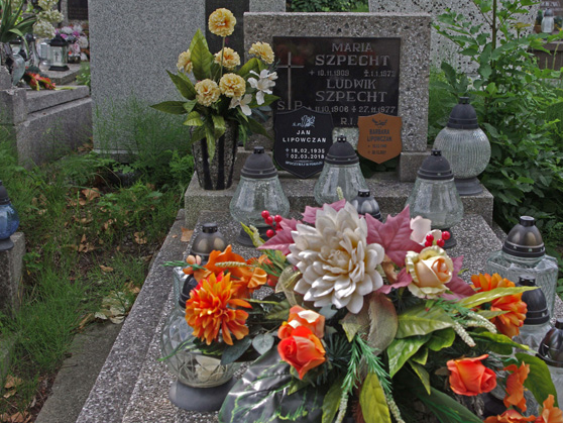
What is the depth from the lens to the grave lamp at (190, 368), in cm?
150.9
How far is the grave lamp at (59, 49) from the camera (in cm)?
645.1
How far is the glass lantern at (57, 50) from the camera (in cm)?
645.1
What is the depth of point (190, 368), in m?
1.436
